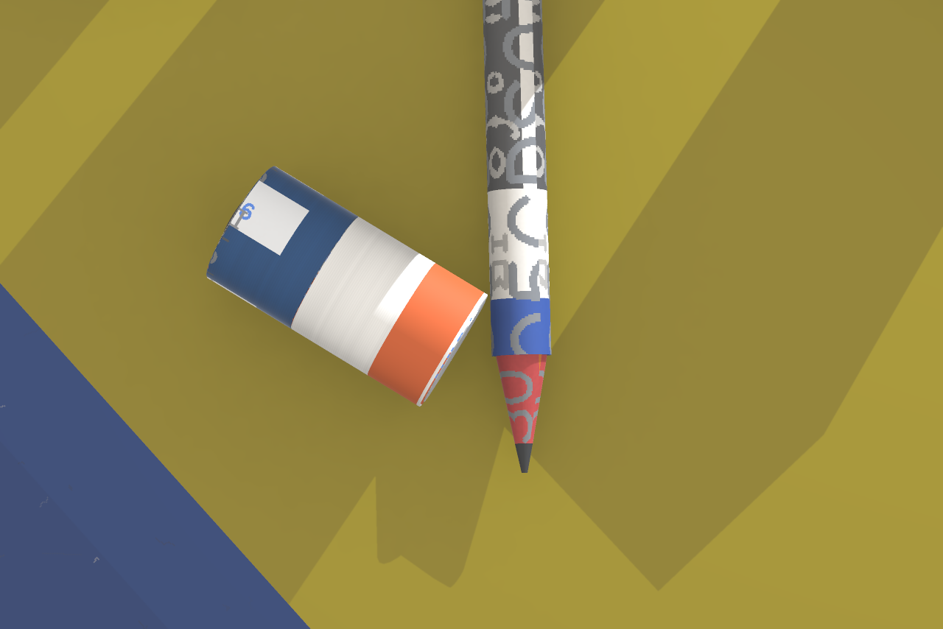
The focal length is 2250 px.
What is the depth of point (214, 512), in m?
0.458
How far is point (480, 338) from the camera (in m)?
0.460
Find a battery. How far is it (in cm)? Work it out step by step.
Position in the image: (345, 284)
Edge pixels: (232, 216), (455, 351)
Span in pixels = √((455 - 232)² + (351 - 216)²) = 261 px
Real span ≈ 5.0 cm
Distance from the camera = focal length × real span / span in pixels = 2250 × 5.0 / 261 = 43.1 cm
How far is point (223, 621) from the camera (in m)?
1.016
